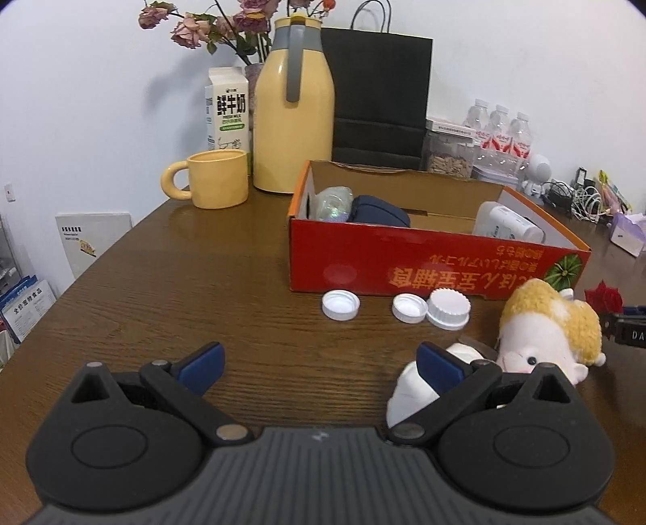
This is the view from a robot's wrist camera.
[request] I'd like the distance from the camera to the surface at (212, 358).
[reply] 12.3 centimeters
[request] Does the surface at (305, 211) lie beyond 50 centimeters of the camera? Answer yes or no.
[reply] No
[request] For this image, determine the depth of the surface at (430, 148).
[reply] 56.3 centimeters
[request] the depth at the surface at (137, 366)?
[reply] 18.3 centimeters
